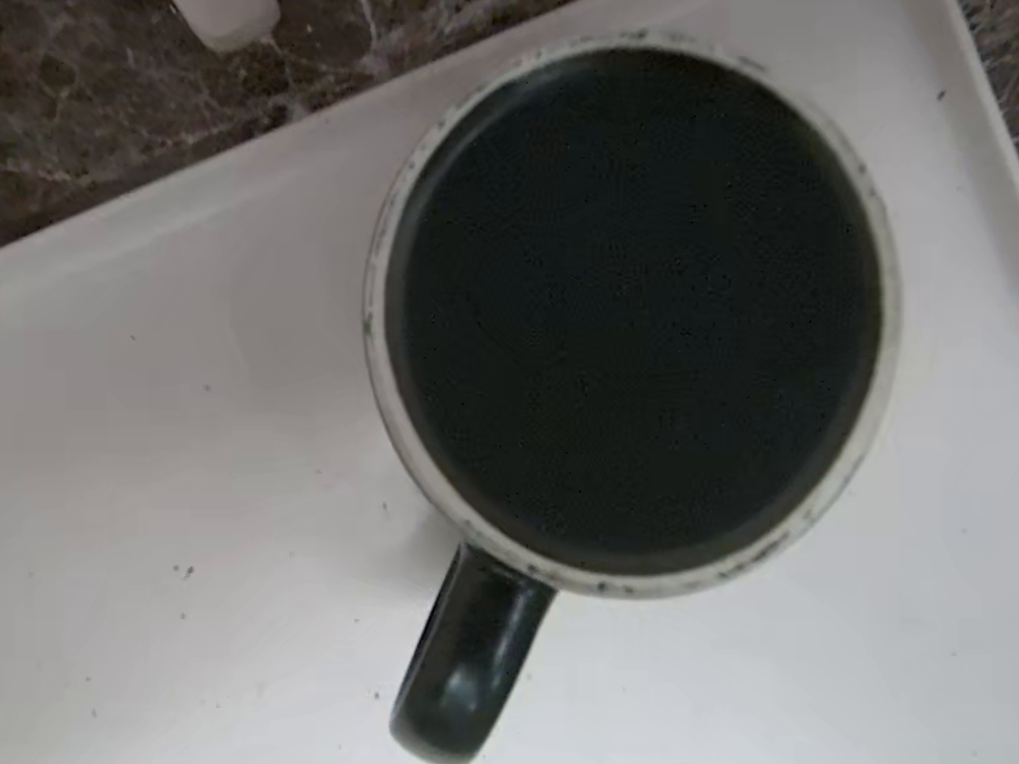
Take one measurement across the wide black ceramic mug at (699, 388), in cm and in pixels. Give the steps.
Physical size ≈ 7.4 cm
Edges: (380, 411), (885, 376)
Size in the image = √((885 - 380)² + (411 - 376)²) = 506 px
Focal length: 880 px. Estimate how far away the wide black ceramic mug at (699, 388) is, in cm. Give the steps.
Depth = focal length · physical size / size in the image = 880 · 7.4 / 506 = 12.9 cm
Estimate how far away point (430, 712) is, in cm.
14.9
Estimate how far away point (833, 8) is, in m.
0.220
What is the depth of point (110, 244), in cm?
23.1
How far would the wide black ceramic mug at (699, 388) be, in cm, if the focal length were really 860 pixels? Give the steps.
Depth = focal length · physical size / size in the image = 860 · 7.4 / 506 = 12.6 cm
